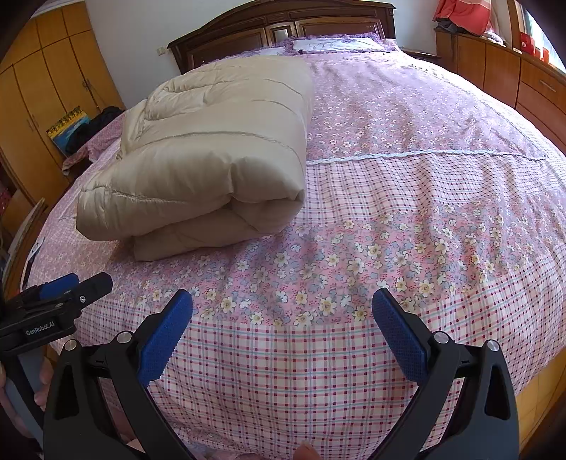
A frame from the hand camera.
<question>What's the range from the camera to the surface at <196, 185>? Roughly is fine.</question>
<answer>0.12 m</answer>
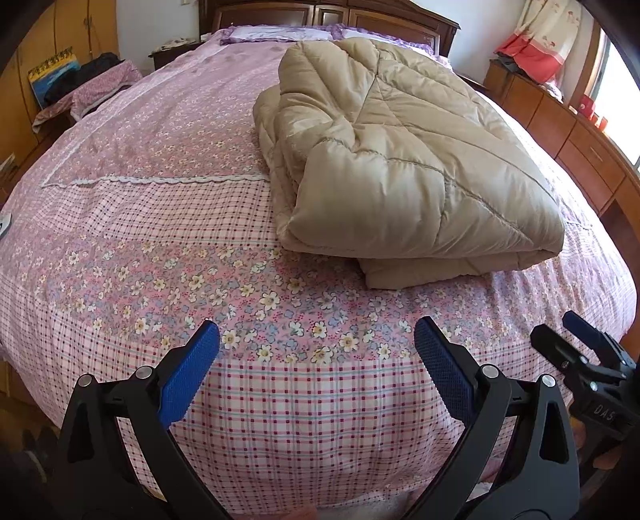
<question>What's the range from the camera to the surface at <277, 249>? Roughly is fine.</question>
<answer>0.18 m</answer>
